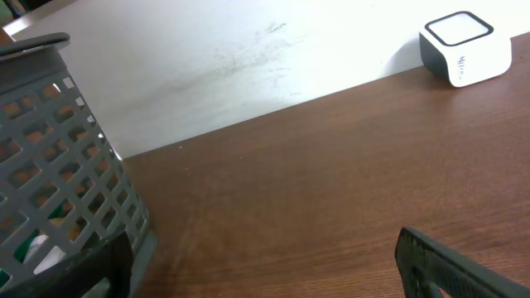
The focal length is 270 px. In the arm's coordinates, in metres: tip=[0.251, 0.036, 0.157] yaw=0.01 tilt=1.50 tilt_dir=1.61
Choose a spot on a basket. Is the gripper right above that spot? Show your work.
Basket: pixel (57, 157)
Spot straight below the gripper: below the image
Offset right in the image: about -0.205 m
Offset up in the image: about 0.148 m
Image right, in the arm's axes = (cos(yaw), sin(yaw)) = (cos(0.01), sin(0.01)) = (1.000, 0.010)
Image up, in the arm's axes = (-sin(yaw), cos(yaw)) = (-0.010, 1.000)
Move = offset right * image right + offset up * image up = -0.205 * (1.000, 0.010) + 0.148 * (-0.010, 1.000) = (-0.206, 0.146) m
Goal = tip + move = (0.251, 0.036) + (-0.206, 0.146) = (0.045, 0.182) m
Length of the move = sqrt((-0.206)^2 + 0.146^2) = 0.252 m
Lined up (within 0.02 m)? 0.252 >= 0.02, so no
